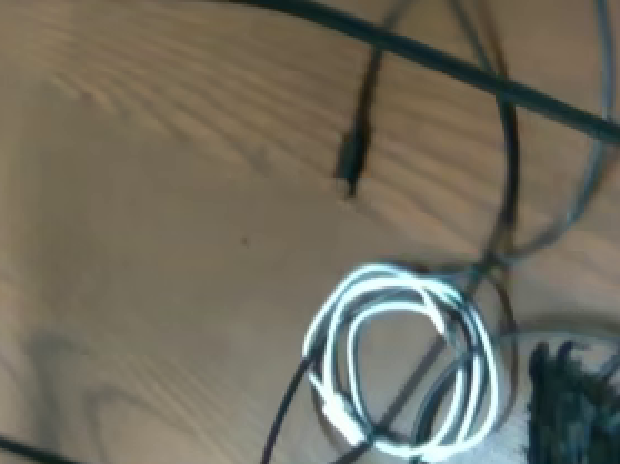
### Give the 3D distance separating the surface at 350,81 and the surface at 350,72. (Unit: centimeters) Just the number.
0.6

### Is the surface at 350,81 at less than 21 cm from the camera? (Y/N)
N

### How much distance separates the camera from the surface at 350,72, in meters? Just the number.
0.436

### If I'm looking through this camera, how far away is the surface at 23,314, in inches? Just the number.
25.0

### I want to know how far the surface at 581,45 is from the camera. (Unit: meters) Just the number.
0.355

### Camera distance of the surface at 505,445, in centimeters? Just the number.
36.0

